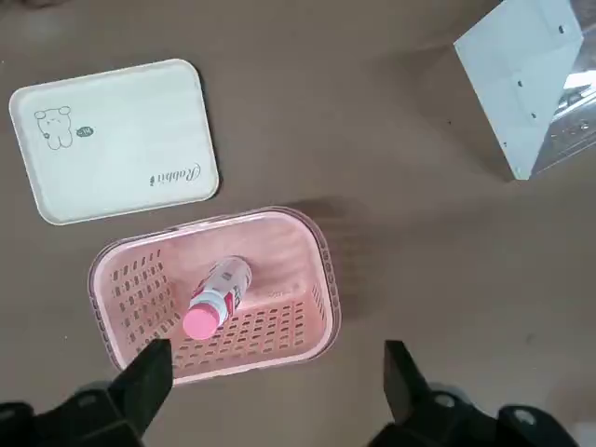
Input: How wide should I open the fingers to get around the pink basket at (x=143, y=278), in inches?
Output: around 7.9 in
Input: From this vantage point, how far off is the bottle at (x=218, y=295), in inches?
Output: around 17.5 in
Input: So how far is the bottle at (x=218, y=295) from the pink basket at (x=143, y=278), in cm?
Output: around 15.9 cm
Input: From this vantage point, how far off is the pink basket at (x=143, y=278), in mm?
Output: around 535 mm
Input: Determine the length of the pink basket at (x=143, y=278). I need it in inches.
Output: around 11.7 in
